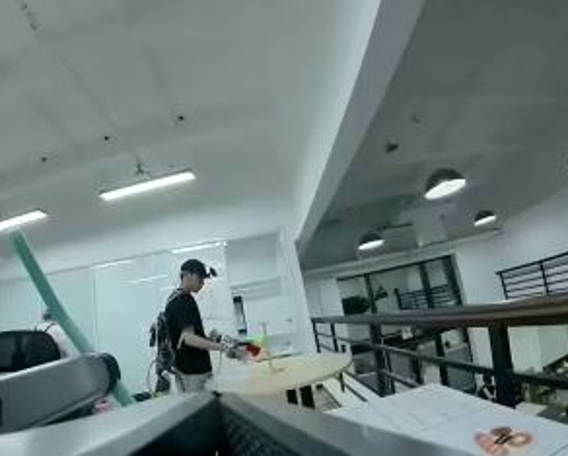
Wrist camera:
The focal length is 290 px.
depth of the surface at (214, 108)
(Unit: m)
It's roughly 3.493 m from the lens.

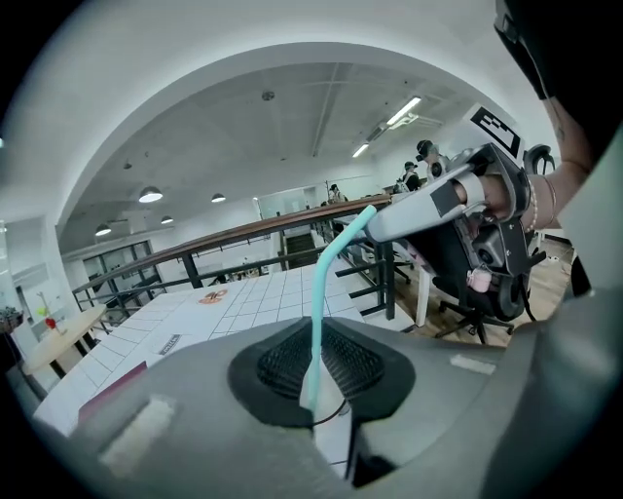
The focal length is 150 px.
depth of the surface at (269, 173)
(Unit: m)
It's roughly 4.847 m from the lens.

